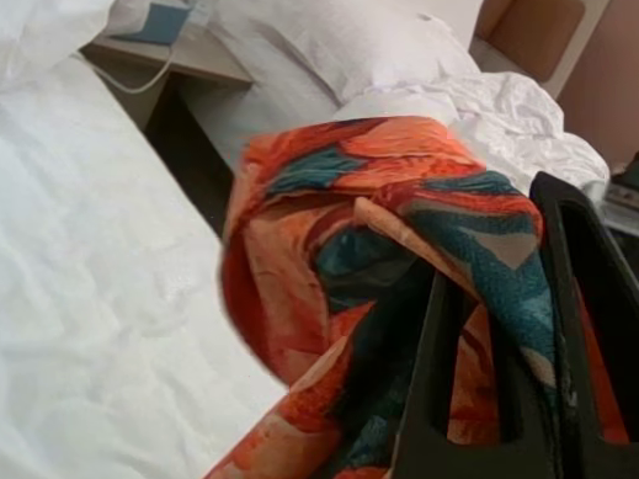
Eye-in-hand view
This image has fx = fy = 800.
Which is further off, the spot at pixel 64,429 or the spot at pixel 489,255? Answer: spot at pixel 64,429
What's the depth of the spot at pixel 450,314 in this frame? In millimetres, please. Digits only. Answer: 98
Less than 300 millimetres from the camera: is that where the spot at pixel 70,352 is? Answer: Nope.
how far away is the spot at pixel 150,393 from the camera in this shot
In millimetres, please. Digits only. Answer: 654
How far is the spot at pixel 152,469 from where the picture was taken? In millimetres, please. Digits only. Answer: 602
